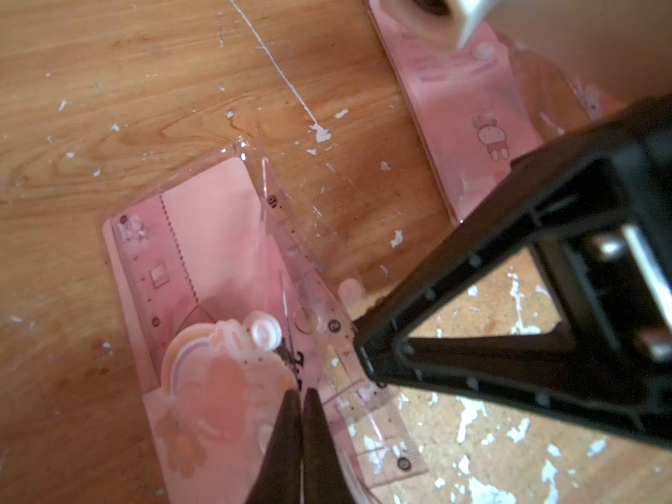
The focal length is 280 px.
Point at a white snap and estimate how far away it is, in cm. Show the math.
Position in the image: (262, 333)
Endpoints: (252, 312), (276, 348)
Span in pixels = sqrt((276 - 252)^2 + (348 - 312)^2) = 43 px
Physical span ≈ 1.9 cm
Depth = focal length * physical span / span in pixels = 280 * 1.9 / 43 = 12.4 cm
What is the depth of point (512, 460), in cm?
13.5
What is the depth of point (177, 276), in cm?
14.1
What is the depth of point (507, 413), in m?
0.141
